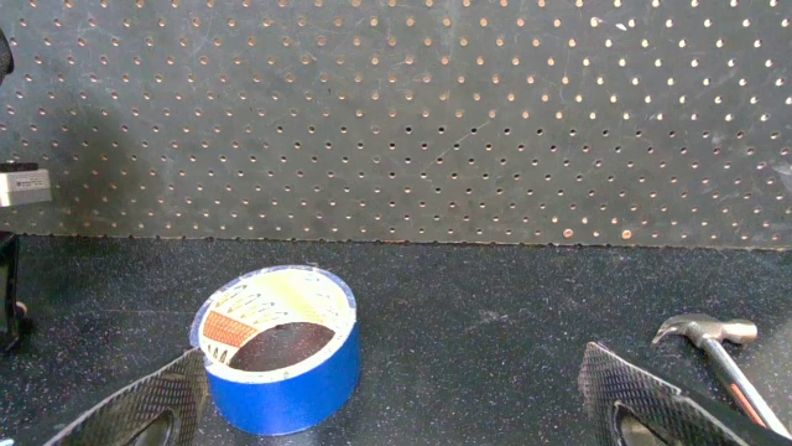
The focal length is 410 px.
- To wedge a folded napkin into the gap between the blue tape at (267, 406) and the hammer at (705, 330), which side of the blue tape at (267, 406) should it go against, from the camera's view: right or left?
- right
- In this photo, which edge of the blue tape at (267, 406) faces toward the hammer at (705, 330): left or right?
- right
